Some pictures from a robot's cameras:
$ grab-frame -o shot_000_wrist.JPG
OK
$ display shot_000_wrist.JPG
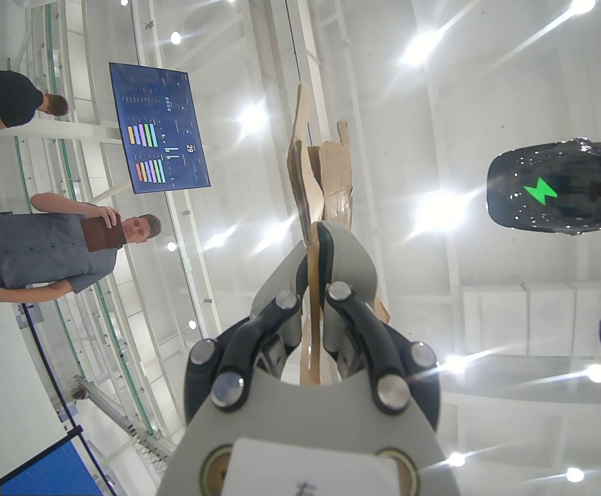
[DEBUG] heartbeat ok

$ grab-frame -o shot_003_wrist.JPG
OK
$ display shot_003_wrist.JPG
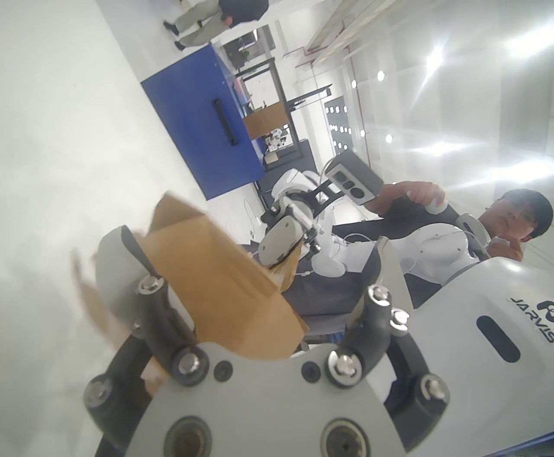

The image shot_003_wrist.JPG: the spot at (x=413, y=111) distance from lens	5.03 metres
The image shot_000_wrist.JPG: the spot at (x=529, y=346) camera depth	2.99 metres
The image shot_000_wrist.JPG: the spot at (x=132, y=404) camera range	4.66 metres
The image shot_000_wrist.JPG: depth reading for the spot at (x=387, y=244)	3.82 metres
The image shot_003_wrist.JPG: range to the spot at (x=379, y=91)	5.82 metres
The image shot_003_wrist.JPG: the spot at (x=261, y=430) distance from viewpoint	0.05 metres
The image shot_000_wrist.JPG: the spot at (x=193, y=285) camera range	4.63 metres
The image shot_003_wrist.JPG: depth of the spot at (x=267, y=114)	0.74 metres
